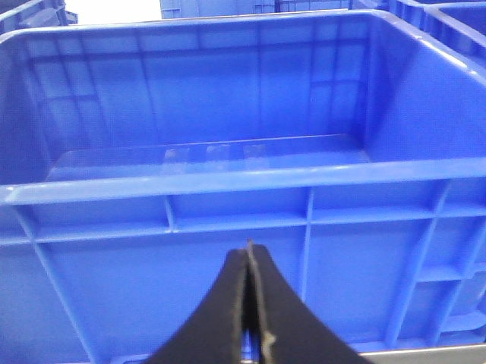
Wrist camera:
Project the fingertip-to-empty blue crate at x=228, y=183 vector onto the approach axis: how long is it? 53 mm
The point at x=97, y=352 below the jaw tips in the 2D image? yes
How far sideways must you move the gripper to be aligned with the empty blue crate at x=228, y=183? left: 8 mm
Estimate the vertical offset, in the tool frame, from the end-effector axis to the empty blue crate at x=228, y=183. up: 10 mm
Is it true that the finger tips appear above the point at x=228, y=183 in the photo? no
